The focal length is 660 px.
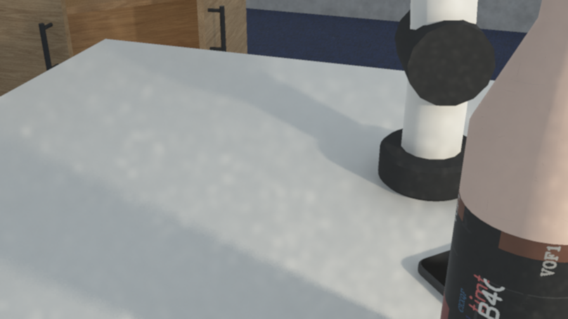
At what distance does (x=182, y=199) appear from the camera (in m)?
0.603

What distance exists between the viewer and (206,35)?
1.378m

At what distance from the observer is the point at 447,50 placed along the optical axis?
538 mm

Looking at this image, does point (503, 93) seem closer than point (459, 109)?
Yes

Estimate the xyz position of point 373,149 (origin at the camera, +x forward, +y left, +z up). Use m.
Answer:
(0.694, -0.094, 0.011)

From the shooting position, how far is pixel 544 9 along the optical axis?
0.896 feet

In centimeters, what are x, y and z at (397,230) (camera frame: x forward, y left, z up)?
(55.9, -9.6, -6.0)

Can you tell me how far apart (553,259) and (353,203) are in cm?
31.5

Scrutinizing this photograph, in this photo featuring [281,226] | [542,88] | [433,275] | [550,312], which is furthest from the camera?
[281,226]

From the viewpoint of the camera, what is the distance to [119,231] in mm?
558

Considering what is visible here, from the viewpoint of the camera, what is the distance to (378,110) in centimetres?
78.3

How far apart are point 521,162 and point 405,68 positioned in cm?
30.0

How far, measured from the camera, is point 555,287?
0.967ft

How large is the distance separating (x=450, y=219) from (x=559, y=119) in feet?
1.036

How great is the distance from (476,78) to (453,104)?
29mm

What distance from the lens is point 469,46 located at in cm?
53.6

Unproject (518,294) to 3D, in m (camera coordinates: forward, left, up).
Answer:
(0.301, -0.107, -0.062)

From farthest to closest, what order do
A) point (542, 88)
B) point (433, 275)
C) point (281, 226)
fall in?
point (281, 226)
point (433, 275)
point (542, 88)

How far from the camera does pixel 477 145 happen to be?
294 millimetres

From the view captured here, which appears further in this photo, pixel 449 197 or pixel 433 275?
pixel 449 197

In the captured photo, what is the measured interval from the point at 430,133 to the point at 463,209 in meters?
0.281

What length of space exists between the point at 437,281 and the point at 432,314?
2.9 cm

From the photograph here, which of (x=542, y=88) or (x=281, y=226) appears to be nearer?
(x=542, y=88)
